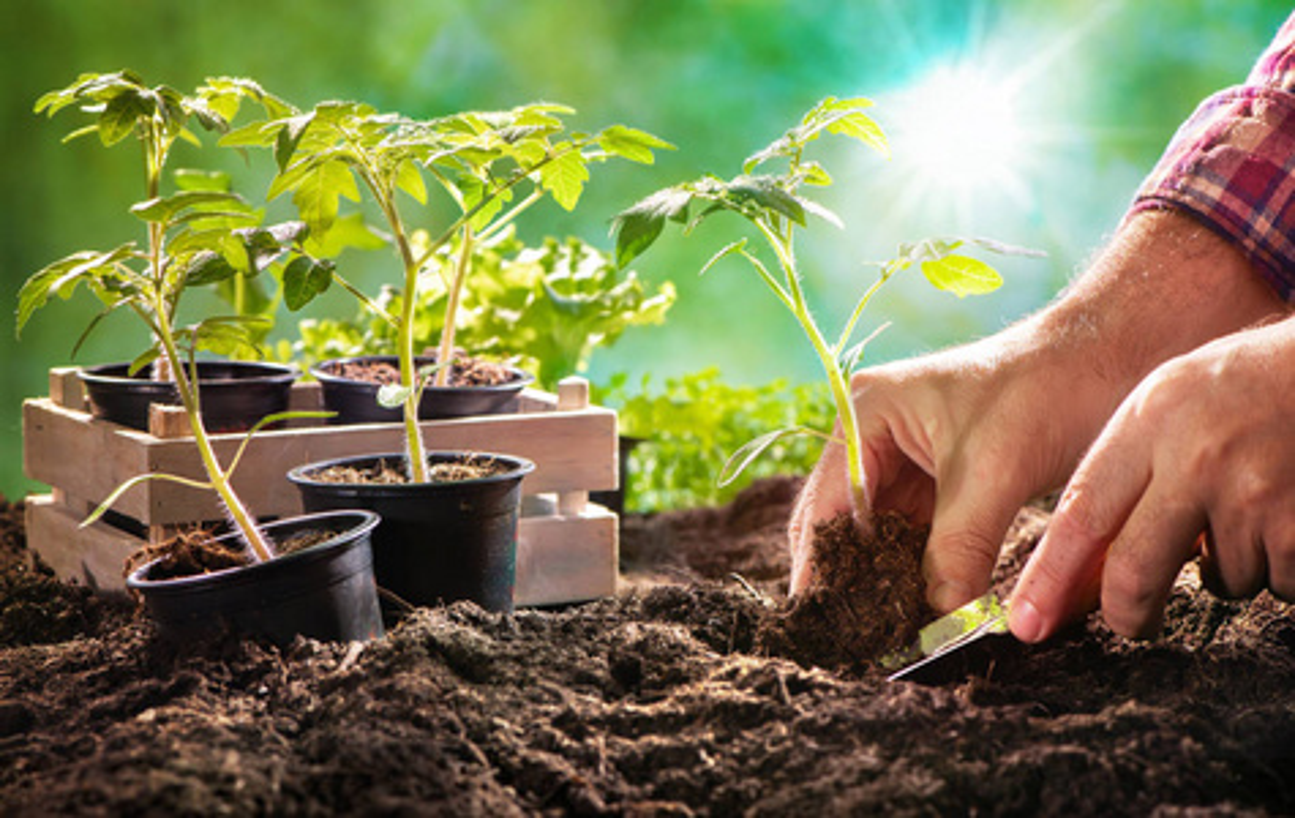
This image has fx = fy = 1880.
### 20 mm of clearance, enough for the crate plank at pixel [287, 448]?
No.

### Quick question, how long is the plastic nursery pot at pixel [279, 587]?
Around 87 mm.

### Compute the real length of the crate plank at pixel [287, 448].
Around 311 mm.

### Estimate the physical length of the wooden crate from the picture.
Around 309 mm.

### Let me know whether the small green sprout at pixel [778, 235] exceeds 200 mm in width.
No.

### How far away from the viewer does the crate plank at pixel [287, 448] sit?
Around 942 mm.

